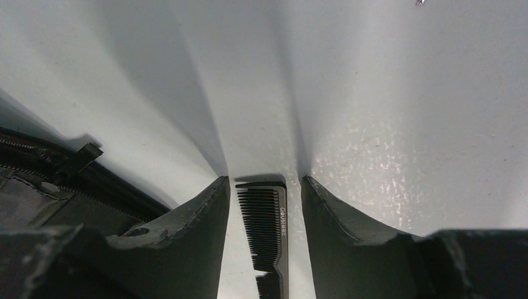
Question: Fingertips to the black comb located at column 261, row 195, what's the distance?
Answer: ~1.2 centimeters

